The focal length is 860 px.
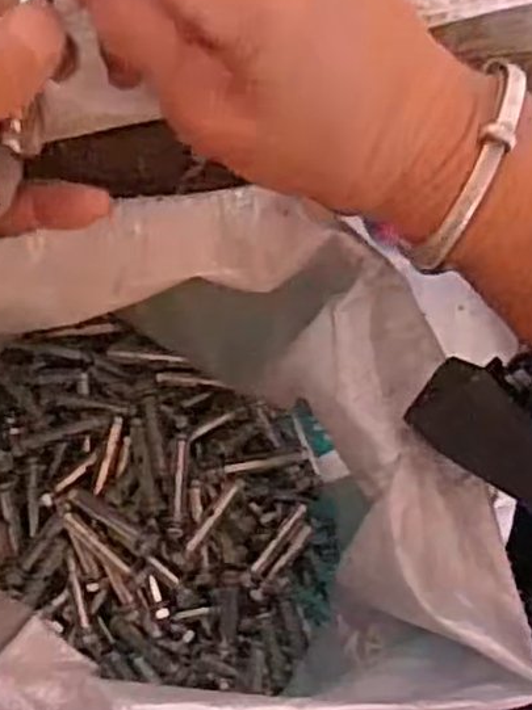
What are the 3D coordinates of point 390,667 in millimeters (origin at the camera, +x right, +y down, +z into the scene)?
(50, 126, 335)

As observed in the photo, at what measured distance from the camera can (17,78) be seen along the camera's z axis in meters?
0.234

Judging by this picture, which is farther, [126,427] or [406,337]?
[126,427]

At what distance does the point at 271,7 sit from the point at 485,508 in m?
0.185

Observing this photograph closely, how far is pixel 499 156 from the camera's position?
0.252 m

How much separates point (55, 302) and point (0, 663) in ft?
0.414

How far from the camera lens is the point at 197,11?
21.8 centimetres

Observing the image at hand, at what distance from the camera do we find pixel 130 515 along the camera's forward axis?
45.8 cm

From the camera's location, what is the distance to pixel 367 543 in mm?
306

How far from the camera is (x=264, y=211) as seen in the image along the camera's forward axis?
0.985ft

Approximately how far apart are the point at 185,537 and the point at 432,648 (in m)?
0.166

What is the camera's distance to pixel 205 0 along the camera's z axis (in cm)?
21.7

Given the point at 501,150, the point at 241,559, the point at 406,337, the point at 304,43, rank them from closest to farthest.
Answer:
1. the point at 304,43
2. the point at 501,150
3. the point at 406,337
4. the point at 241,559

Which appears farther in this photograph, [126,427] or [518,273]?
[126,427]

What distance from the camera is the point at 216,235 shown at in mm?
295

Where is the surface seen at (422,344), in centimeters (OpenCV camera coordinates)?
(5.5, -0.3, 31.3)

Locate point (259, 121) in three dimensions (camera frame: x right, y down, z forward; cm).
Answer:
(-0.2, -5.9, 23.6)

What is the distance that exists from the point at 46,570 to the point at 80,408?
93 mm

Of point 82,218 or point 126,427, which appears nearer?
point 82,218

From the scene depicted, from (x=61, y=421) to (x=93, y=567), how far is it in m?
0.085

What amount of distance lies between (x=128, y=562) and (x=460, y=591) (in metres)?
0.209

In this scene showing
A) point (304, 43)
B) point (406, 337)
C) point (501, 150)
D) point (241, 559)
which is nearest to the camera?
point (304, 43)

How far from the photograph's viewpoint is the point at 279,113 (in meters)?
0.233
